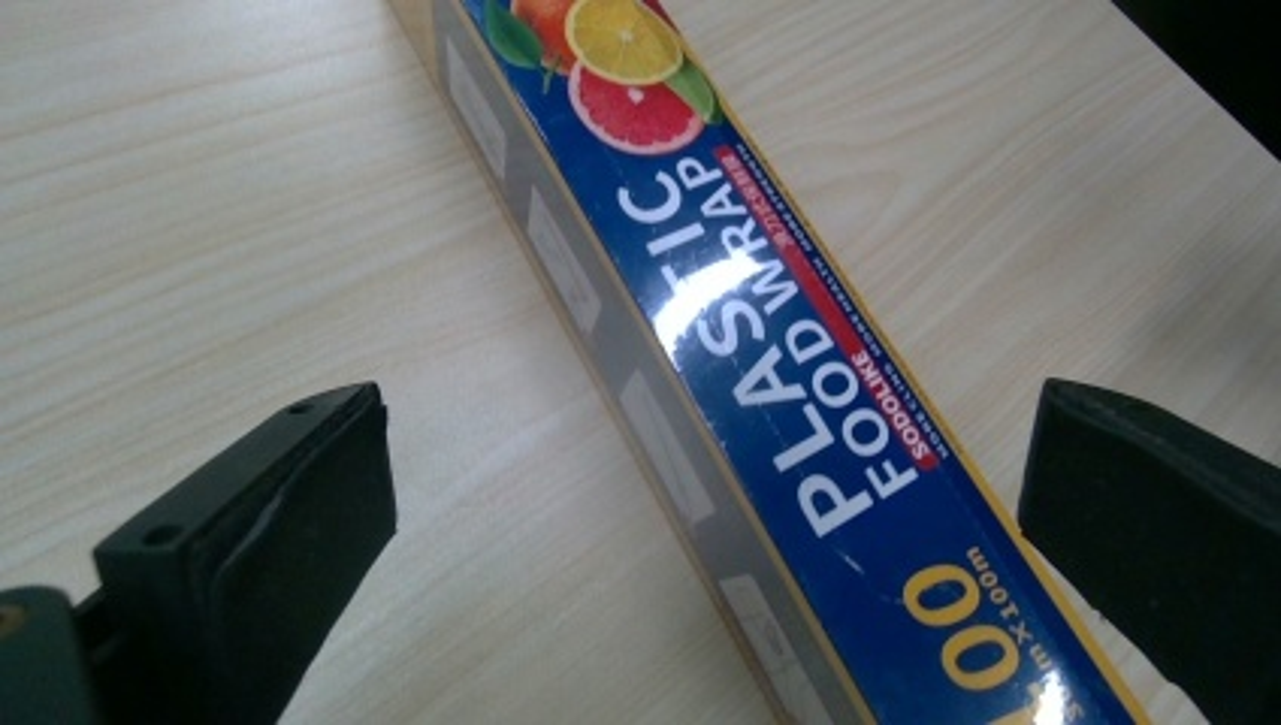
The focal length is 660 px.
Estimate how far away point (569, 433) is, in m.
0.176
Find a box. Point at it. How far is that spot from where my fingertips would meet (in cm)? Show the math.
Where the fingertips would meet: pixel (696, 406), depth ~ 11.4 cm
Box: pixel (901, 620), depth ~ 12.1 cm
Ahead = object depth - fingertip depth = 12.1 - 11.4 = 0.7 cm
Right of the fingertips ~ 3.9 cm
Down from the fingertips ~ 4.0 cm
Total distance = sqrt(ahead**2 + right**2 + down**2) = sqrt(0.7**2 + 3.9**2 + 4.0**2) = 5.6 cm
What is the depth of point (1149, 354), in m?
0.238
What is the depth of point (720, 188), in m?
0.147
